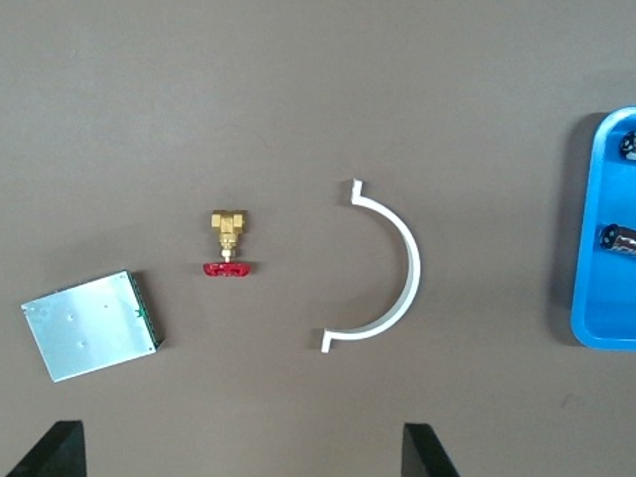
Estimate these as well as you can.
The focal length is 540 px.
Length of the straight line joining the surface at (14, 356) and the surface at (569, 128)? Round it.
Around 70 centimeters.
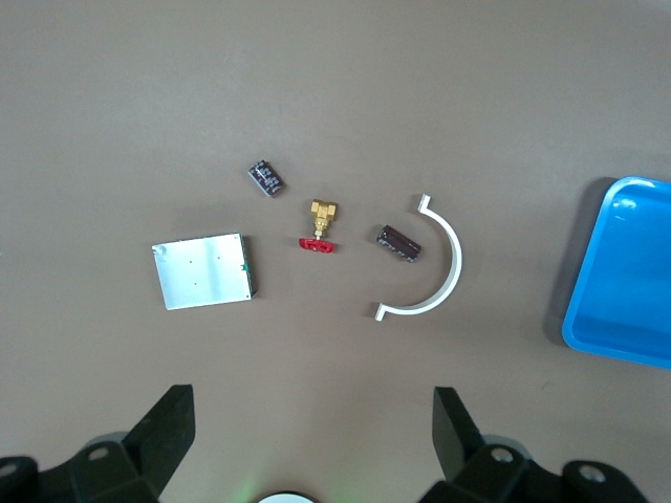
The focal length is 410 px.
Length of the straight line joining the surface at (507, 417) and the surface at (192, 488)? Round it.
Around 55 centimeters.
